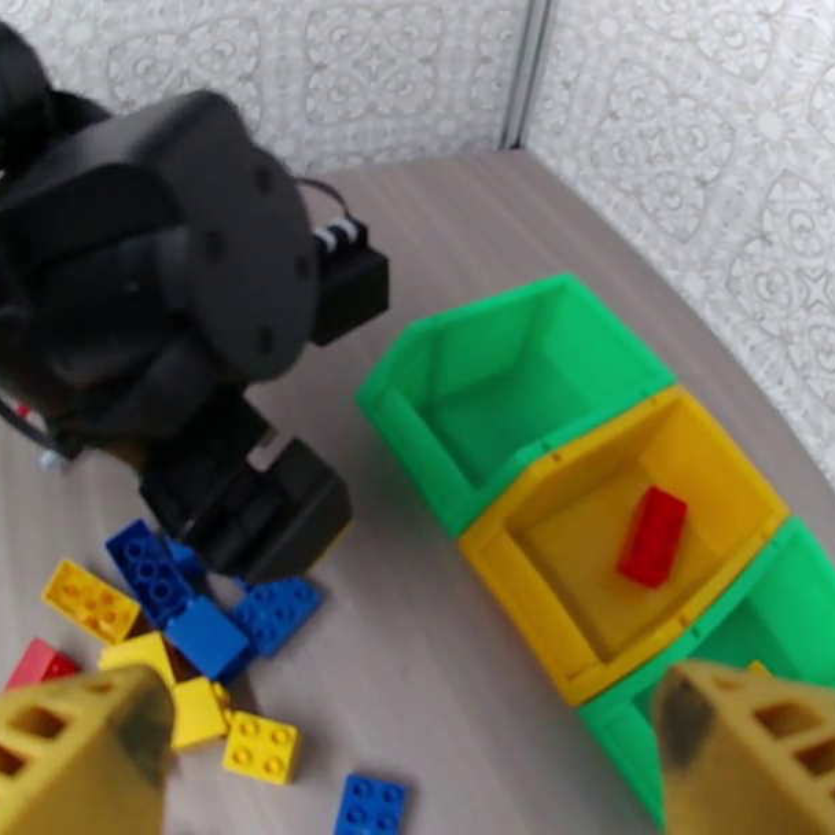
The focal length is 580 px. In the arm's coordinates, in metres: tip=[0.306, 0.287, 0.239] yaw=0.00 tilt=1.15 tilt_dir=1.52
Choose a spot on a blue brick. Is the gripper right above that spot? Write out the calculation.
Blue brick: at (374, 804)
Going straight down, the gripper lands at: (382, 773)
Error right in the picture ≈ -0.005 m
Error up in the picture ≈ -0.019 m
Picture right, in the arm's axes = (cos(yaw), sin(yaw)) = (cos(0.00), sin(0.00)) = (1.000, 0.000)
Picture up, in the arm's axes = (-sin(yaw), cos(yaw)) = (0.000, 1.000)
Move = error right × picture right + error up × picture up = -0.005 × (1.000, 0.000) + (-0.019) × (0.000, 1.000) = (-0.005, -0.019) m
Target = tip + move = (0.306, 0.287) + (-0.005, -0.019) = (0.301, 0.268) m
Distance to move = √((-0.005)² + (-0.019)²) = 0.01965 m
Lined up (within 0.02 m)? 0.01965 < 0.02, so yes
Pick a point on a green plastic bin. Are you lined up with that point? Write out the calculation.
Green plastic bin: at (488, 383)
Going straight down, the gripper lands at: (382, 773)
Error right in the picture ≈ 0.074 m
Error up in the picture ≈ 0.280 m
Picture right, in the arm's axes = (cos(yaw), sin(yaw)) = (cos(0.00), sin(0.00)) = (1.000, 0.000)
Picture up, in the arm's axes = (-sin(yaw), cos(yaw)) = (0.000, 1.000)
Move = error right × picture right + error up × picture up = 0.074 × (1.000, 0.000) + 0.280 × (0.000, 1.000) = (0.074, 0.280) m
Target = tip + move = (0.306, 0.287) + (0.074, 0.280) = (0.380, 0.567) m
Distance to move = √(0.074² + 0.280²) = 0.290 m
Lined up (within 0.02 m)? 0.290 ≥ 0.02, so no
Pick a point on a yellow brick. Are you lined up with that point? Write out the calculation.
Yellow brick: at (103, 610)
Going straight down, the gripper lands at: (382, 773)
Error right in the picture ≈ -0.166 m
Error up in the picture ≈ 0.073 m
Picture right, in the arm's axes = (cos(yaw), sin(yaw)) = (cos(0.00), sin(0.00)) = (1.000, 0.000)
Picture up, in the arm's axes = (-sin(yaw), cos(yaw)) = (0.000, 1.000)
Move = error right × picture right + error up × picture up = -0.166 × (1.000, 0.000) + 0.073 × (0.000, 1.000) = (-0.166, 0.073) m
Target = tip + move = (0.306, 0.287) + (-0.166, 0.073) = (0.140, 0.360) m
Distance to move = √((-0.166)² + 0.073²) = 0.181 m
Lined up (within 0.02 m)? 0.181 ≥ 0.02, so no
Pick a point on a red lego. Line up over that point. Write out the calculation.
Red lego: at (653, 540)
Going straight down, the gripper lands at: (382, 773)
Error right in the picture ≈ 0.171 m
Error up in the picture ≈ 0.137 m
Picture right, in the arm's axes = (cos(yaw), sin(yaw)) = (cos(0.00), sin(0.00)) = (1.000, 0.000)
Picture up, in the arm's axes = (-sin(yaw), cos(yaw)) = (0.000, 1.000)
Move = error right × picture right + error up × picture up = 0.171 × (1.000, 0.000) + 0.137 × (0.000, 1.000) = (0.171, 0.137) m
Target = tip + move = (0.306, 0.287) + (0.171, 0.137) = (0.477, 0.424) m
Distance to move = √(0.171² + 0.137²) = 0.219 m
Lined up to begin with (within 0.02 m)? 0.219 ≥ 0.02, so no
